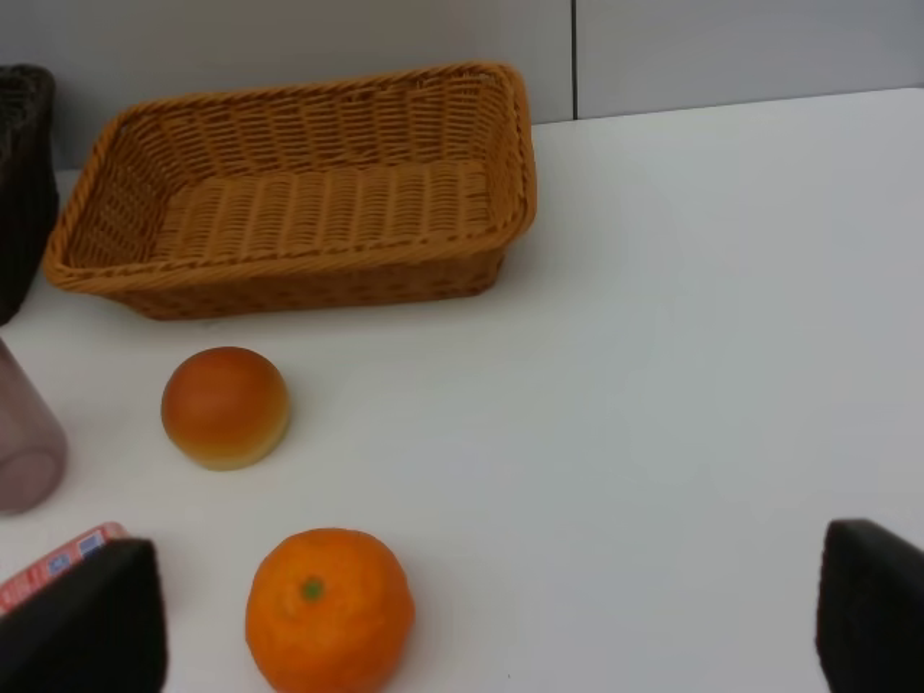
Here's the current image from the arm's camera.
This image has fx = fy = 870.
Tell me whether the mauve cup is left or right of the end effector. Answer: left
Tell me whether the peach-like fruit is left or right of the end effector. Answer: left
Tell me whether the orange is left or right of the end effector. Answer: left
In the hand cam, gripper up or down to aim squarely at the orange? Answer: down
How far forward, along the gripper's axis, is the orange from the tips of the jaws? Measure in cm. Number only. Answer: 19.1
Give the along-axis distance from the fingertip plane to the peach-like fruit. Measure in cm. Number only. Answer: 30.6
